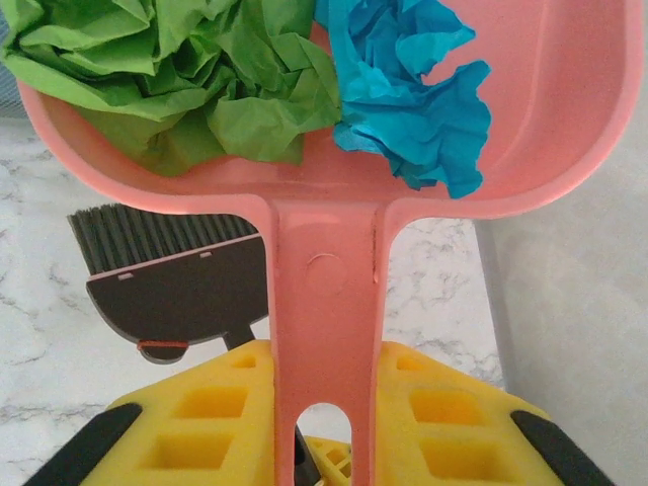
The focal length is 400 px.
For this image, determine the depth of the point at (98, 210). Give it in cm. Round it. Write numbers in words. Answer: twenty-seven centimetres
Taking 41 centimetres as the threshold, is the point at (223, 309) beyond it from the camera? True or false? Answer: false
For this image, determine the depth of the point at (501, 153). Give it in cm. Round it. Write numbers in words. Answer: eleven centimetres
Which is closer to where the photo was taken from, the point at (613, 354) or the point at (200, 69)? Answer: the point at (200, 69)
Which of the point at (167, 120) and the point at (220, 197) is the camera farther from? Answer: the point at (167, 120)
